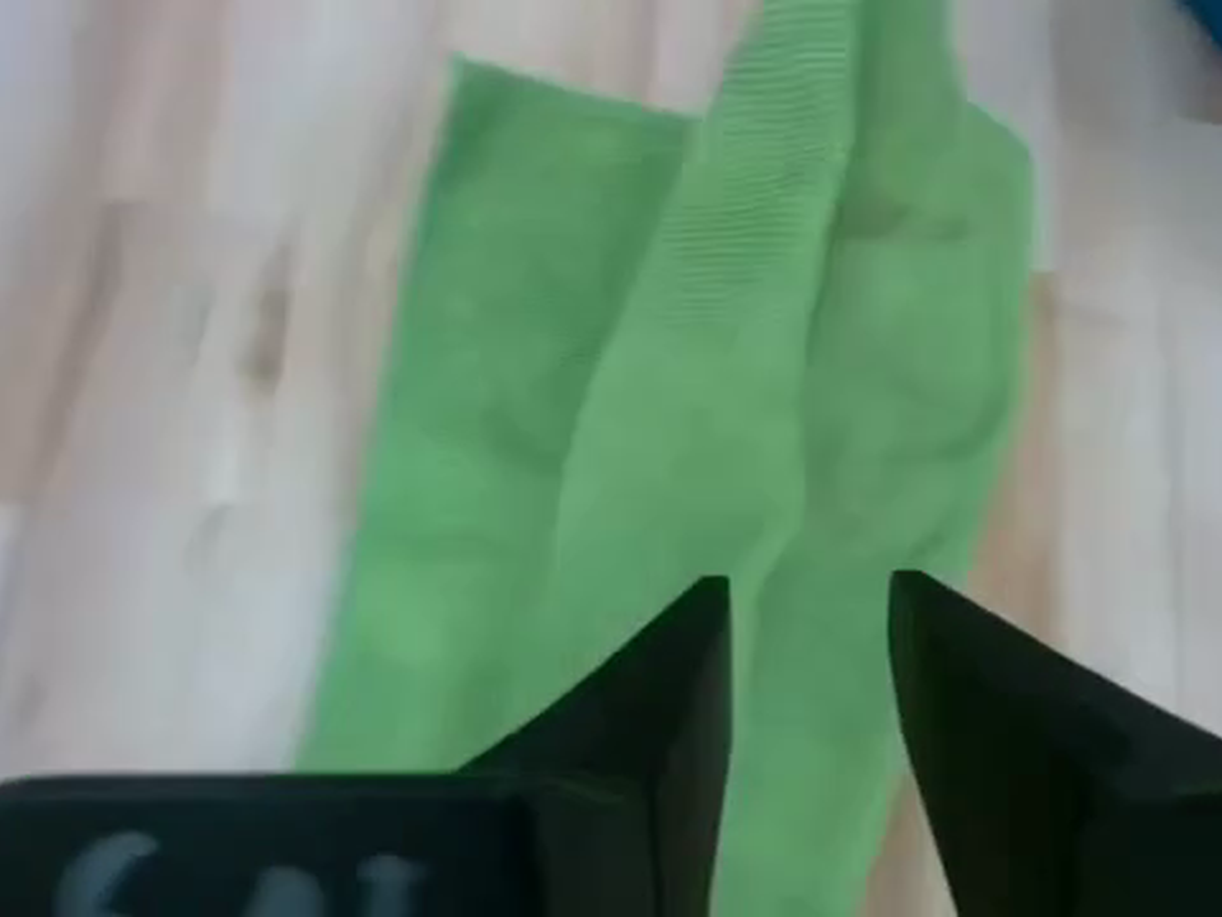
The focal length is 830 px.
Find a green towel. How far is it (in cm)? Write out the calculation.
Location: (709, 360)
Edges: (394, 361), (985, 492)
Span in the image = √((985 − 394)² + (492 − 361)²) = 605 px
True span ≈ 19.3 cm
Depth = focal length × true span ÷ span in the image = 830 × 19.3 ÷ 605 = 26.5 cm
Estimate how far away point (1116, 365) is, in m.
0.299
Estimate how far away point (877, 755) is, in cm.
25.2
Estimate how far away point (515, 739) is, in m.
0.064
